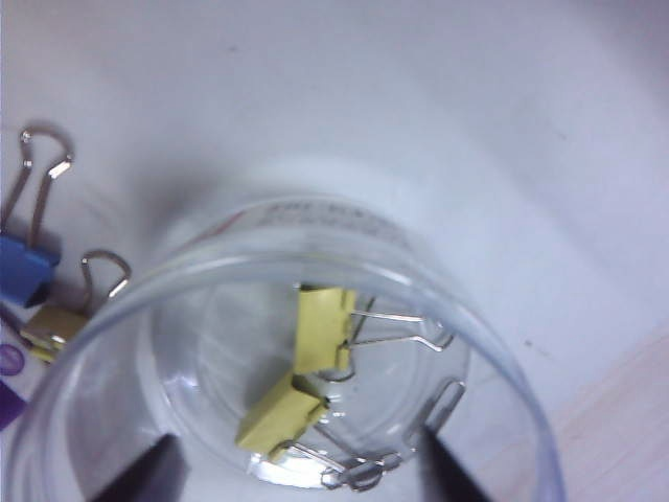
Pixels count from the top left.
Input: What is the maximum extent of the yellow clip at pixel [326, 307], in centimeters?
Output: 2.4 centimeters
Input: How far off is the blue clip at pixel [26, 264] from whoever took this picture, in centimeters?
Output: 13.2 centimeters
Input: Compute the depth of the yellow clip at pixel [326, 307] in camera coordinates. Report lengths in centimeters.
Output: 13.3 centimeters
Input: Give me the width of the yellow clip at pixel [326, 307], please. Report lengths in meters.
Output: 0.015 meters
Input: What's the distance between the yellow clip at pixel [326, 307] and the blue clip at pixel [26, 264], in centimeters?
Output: 8.4 centimeters
